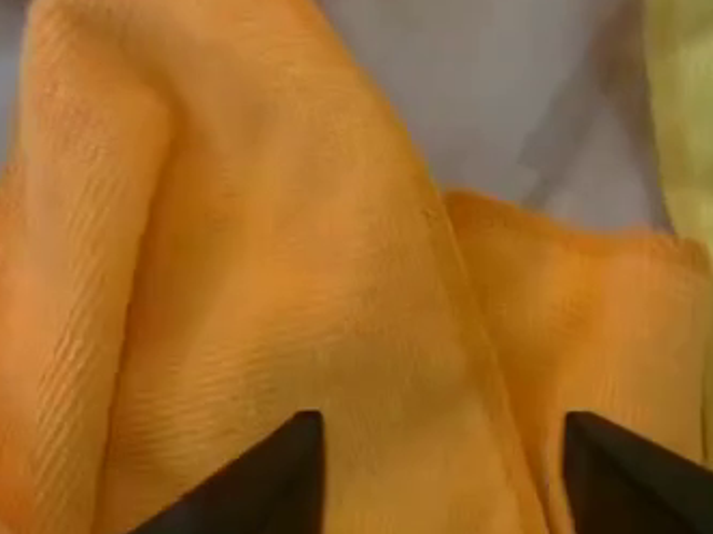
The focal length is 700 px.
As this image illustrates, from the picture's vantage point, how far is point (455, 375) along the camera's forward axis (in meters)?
0.14

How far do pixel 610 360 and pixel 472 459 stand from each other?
3.3cm

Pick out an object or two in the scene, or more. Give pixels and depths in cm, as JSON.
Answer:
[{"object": "rumpled orange towel", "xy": [248, 291], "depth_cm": 14.1}]

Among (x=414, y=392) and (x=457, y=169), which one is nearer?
(x=414, y=392)

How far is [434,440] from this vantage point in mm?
135

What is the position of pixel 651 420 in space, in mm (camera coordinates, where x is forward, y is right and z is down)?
(122, 53, 28)

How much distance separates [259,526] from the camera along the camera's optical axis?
0.07m

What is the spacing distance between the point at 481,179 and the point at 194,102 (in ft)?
0.21

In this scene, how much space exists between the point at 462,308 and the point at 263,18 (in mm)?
72

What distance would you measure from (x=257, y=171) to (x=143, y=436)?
58mm

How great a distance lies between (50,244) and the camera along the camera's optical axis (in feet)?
0.47

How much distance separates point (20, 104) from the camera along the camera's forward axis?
14.9 cm

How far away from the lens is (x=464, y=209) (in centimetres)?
15.1

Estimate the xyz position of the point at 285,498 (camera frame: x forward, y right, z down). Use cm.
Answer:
(7.6, -0.8, 2.6)

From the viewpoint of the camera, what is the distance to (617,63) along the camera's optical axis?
0.507 feet

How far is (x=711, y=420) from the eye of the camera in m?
0.13

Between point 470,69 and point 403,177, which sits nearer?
point 403,177
